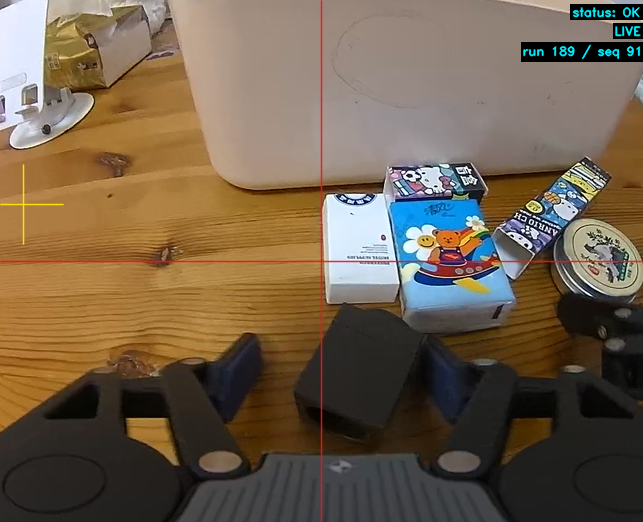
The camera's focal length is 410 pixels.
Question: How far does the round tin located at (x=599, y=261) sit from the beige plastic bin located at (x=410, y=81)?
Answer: 5.1 inches

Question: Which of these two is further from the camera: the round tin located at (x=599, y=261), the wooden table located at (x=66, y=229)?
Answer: the wooden table

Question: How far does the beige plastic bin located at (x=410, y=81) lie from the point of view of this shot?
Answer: 6.6 inches

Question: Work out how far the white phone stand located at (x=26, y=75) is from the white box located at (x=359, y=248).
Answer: 11.9 inches

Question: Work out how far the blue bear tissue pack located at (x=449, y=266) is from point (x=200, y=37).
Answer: 5.7 inches

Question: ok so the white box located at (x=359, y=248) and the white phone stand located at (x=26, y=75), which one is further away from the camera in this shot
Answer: the white phone stand

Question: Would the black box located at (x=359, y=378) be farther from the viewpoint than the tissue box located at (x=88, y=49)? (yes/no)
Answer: no

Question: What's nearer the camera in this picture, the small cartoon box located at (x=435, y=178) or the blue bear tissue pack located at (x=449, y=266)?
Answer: the blue bear tissue pack

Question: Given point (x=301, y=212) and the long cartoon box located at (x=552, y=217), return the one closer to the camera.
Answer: the long cartoon box located at (x=552, y=217)

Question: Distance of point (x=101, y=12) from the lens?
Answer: 12.4 inches

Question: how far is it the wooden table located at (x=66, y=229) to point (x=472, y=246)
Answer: 9.1 inches

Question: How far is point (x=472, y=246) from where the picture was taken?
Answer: 6.9 inches

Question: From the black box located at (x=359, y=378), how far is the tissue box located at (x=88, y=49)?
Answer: 15.2 inches

